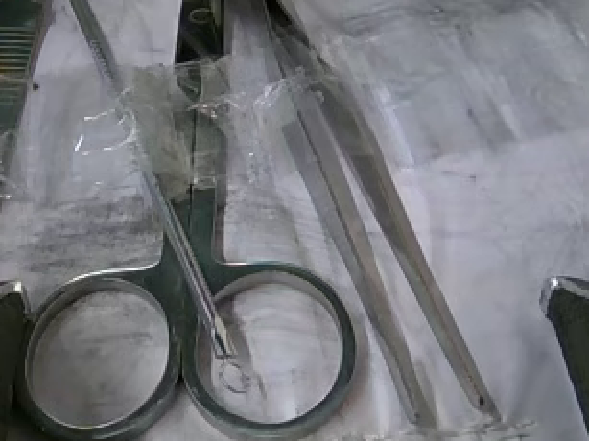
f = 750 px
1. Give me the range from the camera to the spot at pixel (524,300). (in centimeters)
10.8 cm
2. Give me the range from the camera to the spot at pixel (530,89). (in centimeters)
13.3 cm
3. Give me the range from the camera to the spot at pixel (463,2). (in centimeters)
14.9 cm
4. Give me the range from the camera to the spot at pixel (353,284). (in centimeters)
10.8 cm
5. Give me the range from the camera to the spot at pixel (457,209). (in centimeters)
11.8 cm
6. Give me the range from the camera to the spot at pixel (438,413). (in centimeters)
9.5 cm
